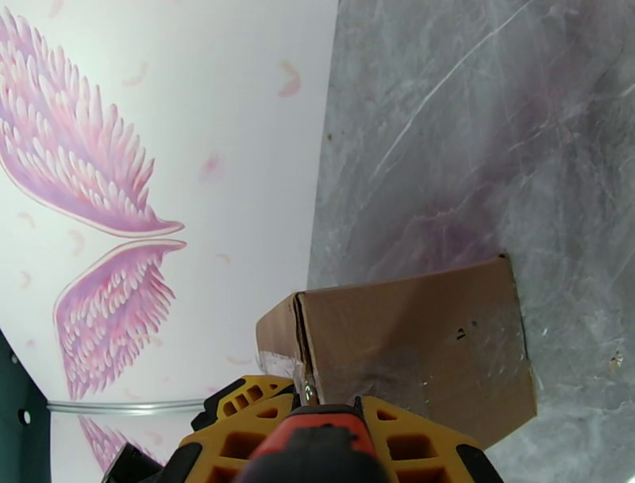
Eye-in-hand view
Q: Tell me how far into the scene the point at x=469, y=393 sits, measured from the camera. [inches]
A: Maybe 7.1 inches.
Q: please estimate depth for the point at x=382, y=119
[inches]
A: Roughly 15.2 inches.
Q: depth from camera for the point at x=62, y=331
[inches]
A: I'd estimate 25.1 inches.
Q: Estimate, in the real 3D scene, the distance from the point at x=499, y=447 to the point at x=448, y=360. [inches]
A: Somewhere around 5.7 inches.
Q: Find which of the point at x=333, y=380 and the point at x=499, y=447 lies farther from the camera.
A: The point at x=499, y=447 is farther.
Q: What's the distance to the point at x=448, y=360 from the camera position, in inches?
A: Roughly 7.1 inches.
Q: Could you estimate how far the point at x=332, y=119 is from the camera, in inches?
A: It's roughly 21.3 inches from the lens.
